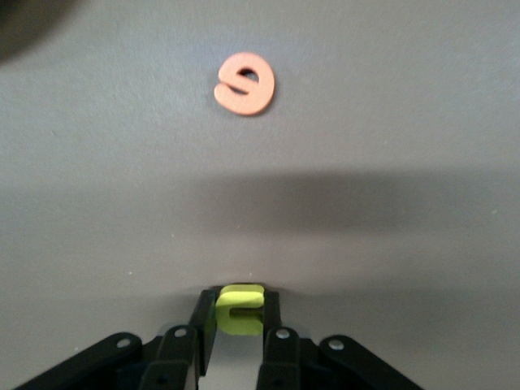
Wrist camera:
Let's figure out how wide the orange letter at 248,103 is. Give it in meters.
Approximately 0.026 meters.

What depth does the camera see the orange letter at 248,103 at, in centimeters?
Approximately 13.9 centimeters.

